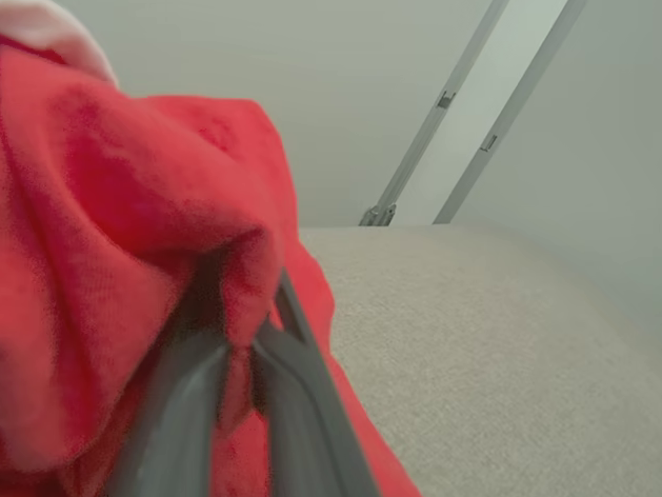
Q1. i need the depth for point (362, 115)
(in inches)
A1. 39.4

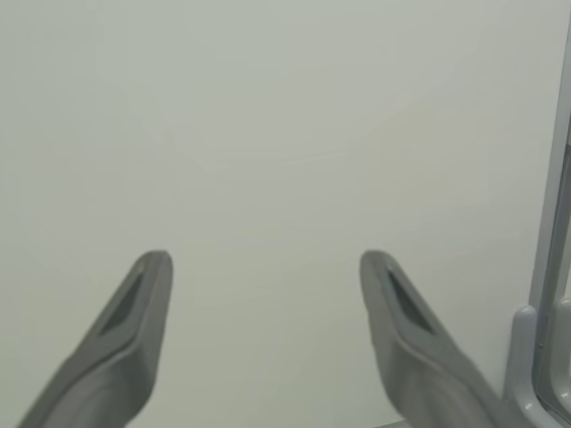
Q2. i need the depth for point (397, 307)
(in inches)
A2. 3.4

